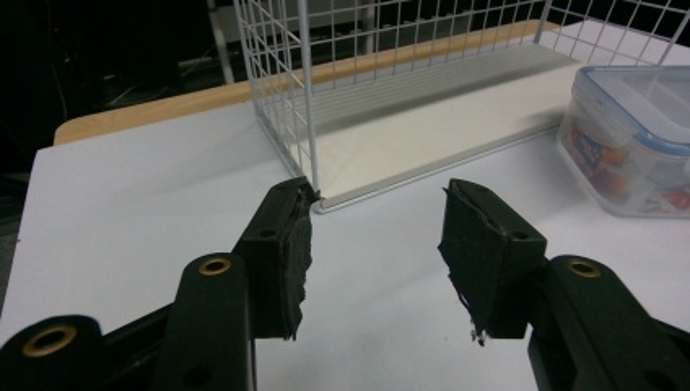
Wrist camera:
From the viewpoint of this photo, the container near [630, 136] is 23.7 cm away.
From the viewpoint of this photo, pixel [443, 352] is 19.3 cm away.
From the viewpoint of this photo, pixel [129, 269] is 23.8 cm away.
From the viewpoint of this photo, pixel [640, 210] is 25.9 cm away.
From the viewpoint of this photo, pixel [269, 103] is 36.3 cm away.
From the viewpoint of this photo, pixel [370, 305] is 21.5 cm away.
